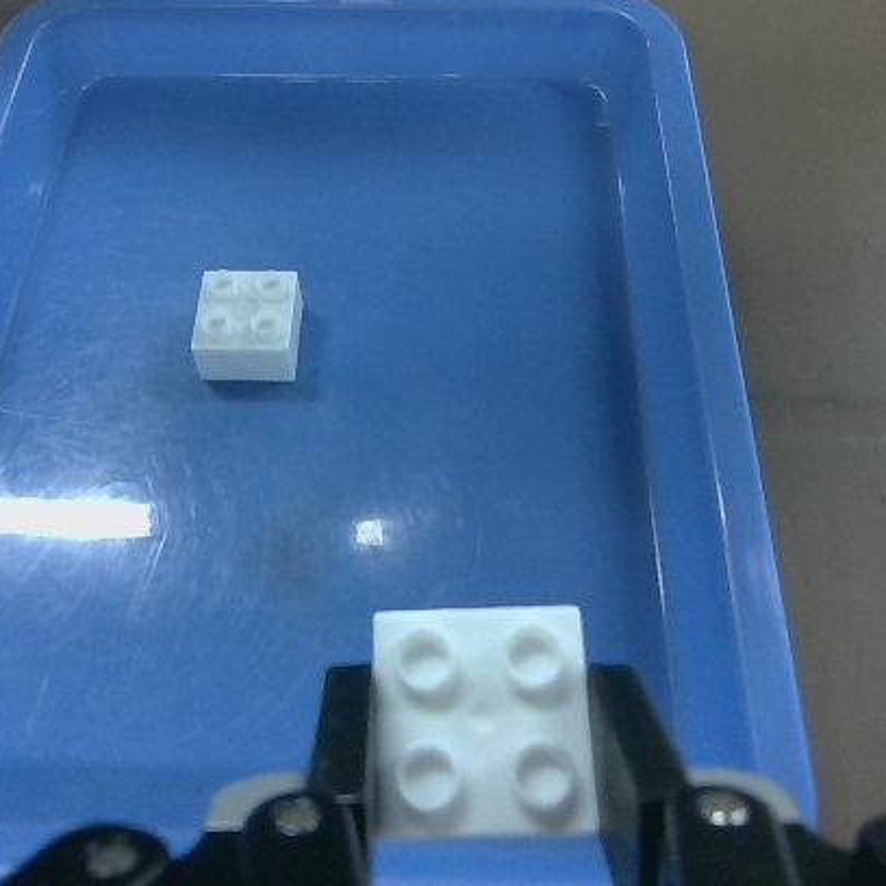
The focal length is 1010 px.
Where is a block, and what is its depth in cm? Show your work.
Location: (481, 711)
Opposite edges: (479, 608), (486, 834)
Apparent size = √((486 - 479)² + (834 - 608)²) = 226 px
Actual size ≈ 3.1 cm
Depth = focal length · actual size / apparent size = 1010 · 3.1 / 226 = 13.9 cm
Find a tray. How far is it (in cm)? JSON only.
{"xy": [90, 572], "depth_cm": 30.4}
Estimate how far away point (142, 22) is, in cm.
40.8
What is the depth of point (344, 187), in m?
0.387
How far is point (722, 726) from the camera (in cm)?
25.9
